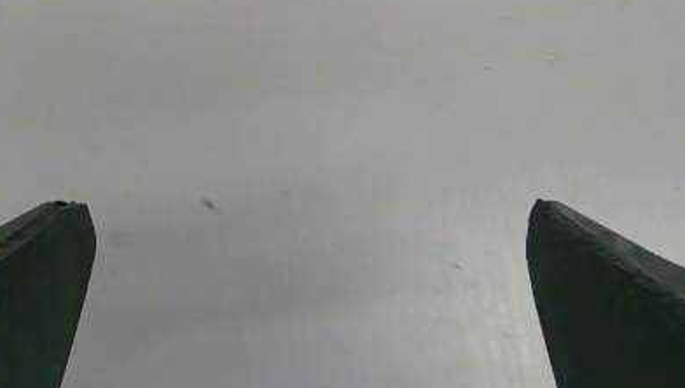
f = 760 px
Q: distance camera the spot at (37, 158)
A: Close to 0.282 meters.
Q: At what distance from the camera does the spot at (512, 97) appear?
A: 0.277 meters.
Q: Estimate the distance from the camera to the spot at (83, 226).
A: I'd say 0.147 meters.
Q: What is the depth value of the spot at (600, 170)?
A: Around 0.272 meters.
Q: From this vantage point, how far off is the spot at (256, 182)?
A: It's roughly 0.277 meters from the lens.
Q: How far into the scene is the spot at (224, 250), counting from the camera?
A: Approximately 0.274 meters.
